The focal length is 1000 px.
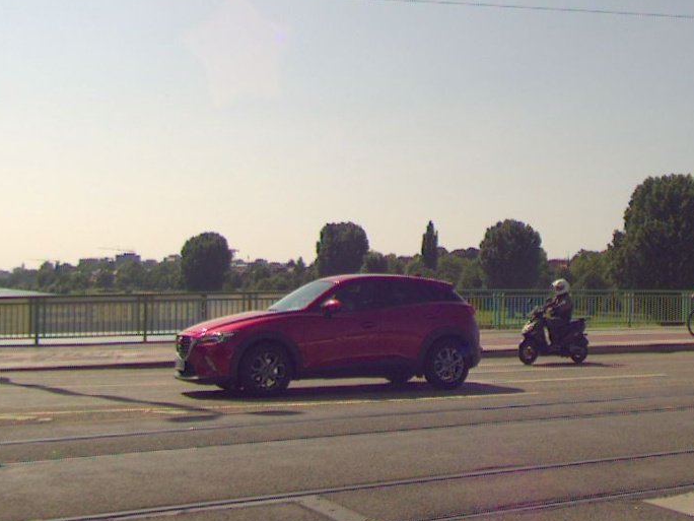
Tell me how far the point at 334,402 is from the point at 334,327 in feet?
7.62

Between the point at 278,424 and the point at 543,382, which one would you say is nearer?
the point at 278,424

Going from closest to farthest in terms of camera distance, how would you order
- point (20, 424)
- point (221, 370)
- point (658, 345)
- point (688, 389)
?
1. point (20, 424)
2. point (688, 389)
3. point (221, 370)
4. point (658, 345)

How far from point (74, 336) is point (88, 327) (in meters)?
0.69

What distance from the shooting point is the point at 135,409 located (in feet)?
34.2

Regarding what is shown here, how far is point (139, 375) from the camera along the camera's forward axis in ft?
48.3

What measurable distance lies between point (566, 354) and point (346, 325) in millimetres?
6475

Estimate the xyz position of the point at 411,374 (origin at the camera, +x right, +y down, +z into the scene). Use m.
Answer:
(0.94, 1.56, 14.27)

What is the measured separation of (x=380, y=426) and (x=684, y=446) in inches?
102

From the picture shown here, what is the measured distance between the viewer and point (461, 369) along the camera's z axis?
13.5 m

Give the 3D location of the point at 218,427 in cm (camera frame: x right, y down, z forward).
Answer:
(-113, 142, 901)

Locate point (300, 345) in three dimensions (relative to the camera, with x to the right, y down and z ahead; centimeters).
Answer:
(-57, 105, 1279)

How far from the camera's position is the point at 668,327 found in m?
23.8

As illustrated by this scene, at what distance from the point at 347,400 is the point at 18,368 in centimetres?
790

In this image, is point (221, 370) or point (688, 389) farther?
point (221, 370)

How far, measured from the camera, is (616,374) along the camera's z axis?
13843 millimetres

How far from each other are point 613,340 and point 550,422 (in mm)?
13698

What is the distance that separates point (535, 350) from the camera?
62.0ft

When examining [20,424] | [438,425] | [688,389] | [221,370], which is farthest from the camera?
[221,370]

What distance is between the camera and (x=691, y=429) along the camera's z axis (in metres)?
8.65

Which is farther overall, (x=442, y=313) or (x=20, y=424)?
(x=442, y=313)

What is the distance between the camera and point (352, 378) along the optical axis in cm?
1374

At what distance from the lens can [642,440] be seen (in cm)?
813
